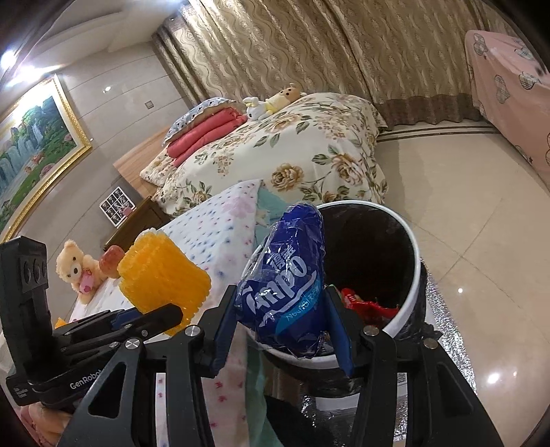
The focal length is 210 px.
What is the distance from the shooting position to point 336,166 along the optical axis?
720mm

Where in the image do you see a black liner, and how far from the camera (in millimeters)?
[378,252], 261 millimeters

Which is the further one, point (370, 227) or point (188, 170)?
point (188, 170)

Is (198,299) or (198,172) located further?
(198,172)

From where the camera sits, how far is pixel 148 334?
11.8cm

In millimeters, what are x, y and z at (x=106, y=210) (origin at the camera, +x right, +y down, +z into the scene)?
(-1385, -199, 1258)

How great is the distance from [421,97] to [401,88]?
190 millimetres

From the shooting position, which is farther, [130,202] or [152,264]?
[130,202]

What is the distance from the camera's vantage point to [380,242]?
0.248m

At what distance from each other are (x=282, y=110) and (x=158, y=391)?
1.172m

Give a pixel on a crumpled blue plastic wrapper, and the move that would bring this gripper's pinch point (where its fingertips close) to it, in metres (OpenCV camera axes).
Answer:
(289, 285), offset (0.004, -0.012, -0.027)

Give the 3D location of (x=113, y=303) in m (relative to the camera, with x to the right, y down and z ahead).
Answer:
(-0.383, 0.156, 0.358)

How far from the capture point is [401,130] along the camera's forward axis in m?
1.359

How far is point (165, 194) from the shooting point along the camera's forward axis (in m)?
1.350

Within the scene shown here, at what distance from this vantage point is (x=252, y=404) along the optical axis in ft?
0.509

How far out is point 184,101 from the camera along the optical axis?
1971 millimetres

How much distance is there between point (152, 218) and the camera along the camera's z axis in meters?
1.393

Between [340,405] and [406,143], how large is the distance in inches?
60.94

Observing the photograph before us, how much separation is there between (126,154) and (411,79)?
8.159 ft
